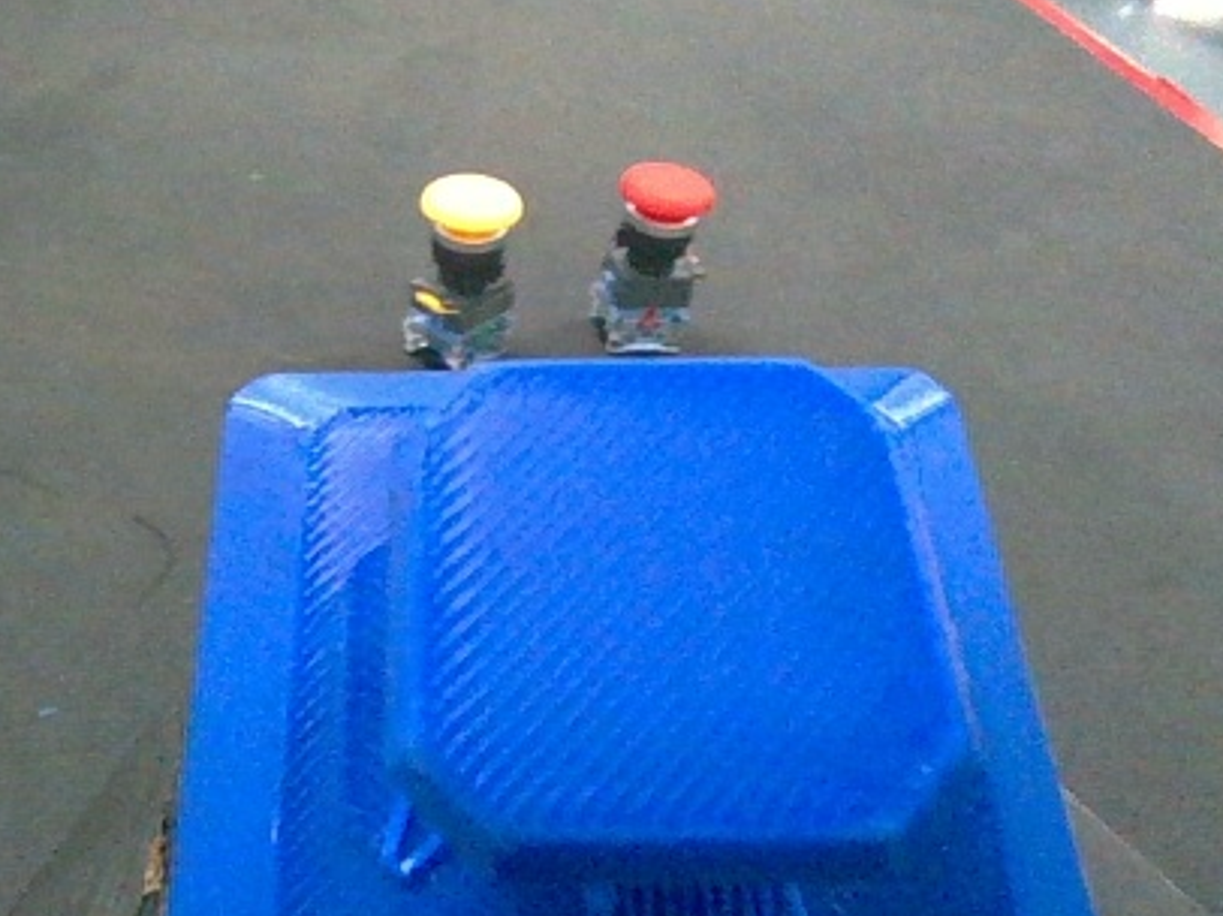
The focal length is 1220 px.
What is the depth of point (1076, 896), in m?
0.067
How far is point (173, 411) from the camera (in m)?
0.480
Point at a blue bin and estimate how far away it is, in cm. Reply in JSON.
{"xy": [616, 763], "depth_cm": 5.9}
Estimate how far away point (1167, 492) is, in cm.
49.2
